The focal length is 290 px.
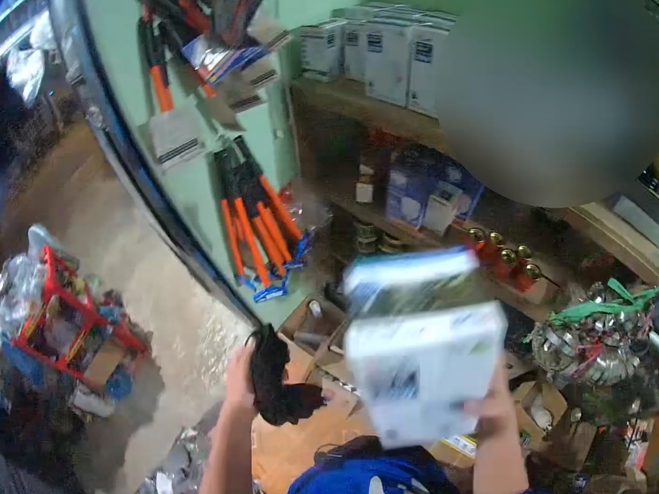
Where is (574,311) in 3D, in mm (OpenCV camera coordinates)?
(566, 148, 467)

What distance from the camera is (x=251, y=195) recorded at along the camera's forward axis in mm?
692

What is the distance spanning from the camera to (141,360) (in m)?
1.490

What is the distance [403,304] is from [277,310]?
3.125 ft

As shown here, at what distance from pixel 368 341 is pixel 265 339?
0.774 feet

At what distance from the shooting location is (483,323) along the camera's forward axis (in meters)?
0.191

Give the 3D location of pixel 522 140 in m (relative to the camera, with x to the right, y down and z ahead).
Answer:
(0.395, -0.230, 0.464)

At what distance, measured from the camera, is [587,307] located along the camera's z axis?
427 millimetres

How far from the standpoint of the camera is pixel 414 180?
27.03 inches

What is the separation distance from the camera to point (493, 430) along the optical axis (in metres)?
0.278

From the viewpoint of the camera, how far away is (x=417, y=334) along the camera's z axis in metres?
0.201

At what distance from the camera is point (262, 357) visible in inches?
15.26

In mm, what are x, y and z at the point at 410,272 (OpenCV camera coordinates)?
(76, 24, 261)

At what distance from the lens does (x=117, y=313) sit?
1549 millimetres

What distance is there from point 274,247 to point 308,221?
0.185 meters
